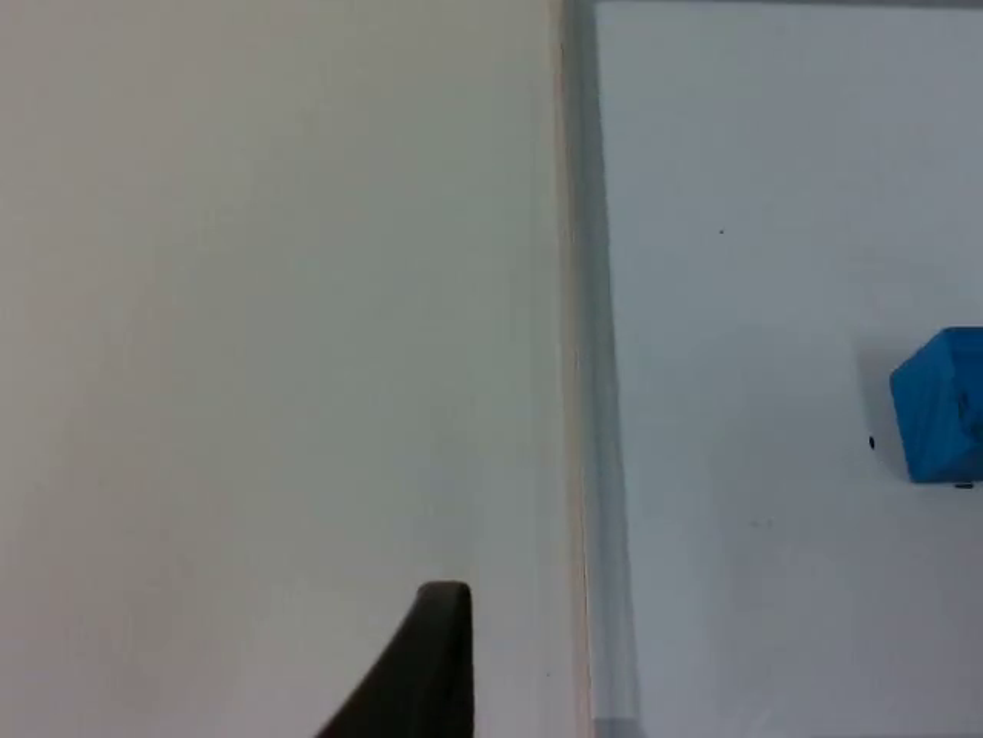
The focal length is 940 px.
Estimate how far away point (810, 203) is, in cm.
44.4
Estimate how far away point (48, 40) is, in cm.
45.9
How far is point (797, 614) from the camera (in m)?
0.362
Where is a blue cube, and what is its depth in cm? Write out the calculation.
Pixel: (937, 388)
Edges: (936, 334), (936, 482)
Span in the image = 482 - 334 = 148 px
Actual span ≈ 5.9 cm
Distance = focal length × actual span / span in the image = 940 × 5.9 / 148 = 37.5 cm
